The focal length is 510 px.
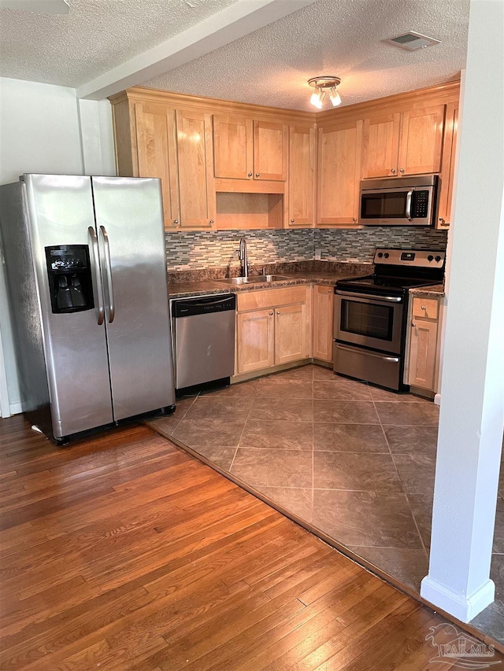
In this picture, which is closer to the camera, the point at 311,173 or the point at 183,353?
the point at 183,353

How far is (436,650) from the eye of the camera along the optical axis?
5.81 ft

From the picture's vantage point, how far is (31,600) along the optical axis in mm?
2051

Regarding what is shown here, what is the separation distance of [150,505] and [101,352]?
1.17 m

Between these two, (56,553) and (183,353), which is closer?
(56,553)

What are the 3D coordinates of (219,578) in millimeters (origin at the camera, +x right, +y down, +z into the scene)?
(-137, 1022, 2152)

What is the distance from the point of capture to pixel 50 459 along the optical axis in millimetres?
3227

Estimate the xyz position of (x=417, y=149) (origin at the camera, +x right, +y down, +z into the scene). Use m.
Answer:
(1.32, -1.48, 4.07)

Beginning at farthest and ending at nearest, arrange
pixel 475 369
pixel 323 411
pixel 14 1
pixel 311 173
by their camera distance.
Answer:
1. pixel 311 173
2. pixel 323 411
3. pixel 14 1
4. pixel 475 369

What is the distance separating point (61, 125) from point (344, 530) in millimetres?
3395

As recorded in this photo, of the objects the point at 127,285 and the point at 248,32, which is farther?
the point at 127,285

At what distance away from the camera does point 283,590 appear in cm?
207

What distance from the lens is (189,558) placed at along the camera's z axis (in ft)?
7.48

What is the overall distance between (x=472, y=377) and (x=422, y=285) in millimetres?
2648

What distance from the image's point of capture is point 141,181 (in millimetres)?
3422

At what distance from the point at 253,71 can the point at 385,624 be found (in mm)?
3229

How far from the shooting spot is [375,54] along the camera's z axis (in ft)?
10.1

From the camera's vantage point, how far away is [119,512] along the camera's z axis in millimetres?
2646

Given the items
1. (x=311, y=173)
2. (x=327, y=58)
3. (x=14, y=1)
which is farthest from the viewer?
(x=311, y=173)

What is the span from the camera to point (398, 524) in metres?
2.49

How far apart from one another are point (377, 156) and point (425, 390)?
2.02m

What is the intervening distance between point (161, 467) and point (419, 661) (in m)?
1.80

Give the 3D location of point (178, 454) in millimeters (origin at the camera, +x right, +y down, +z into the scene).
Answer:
(-472, 762, 3283)
